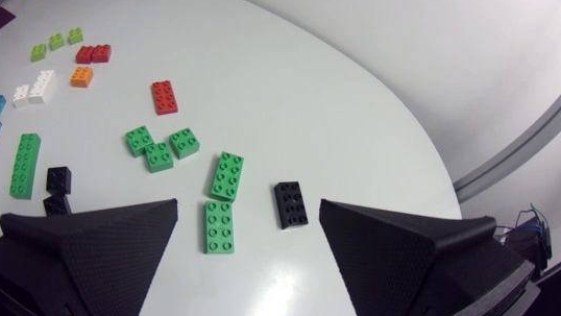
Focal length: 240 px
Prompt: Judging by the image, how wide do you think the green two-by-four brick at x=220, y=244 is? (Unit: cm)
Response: 3.0

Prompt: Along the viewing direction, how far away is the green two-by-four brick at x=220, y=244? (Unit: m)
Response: 0.252

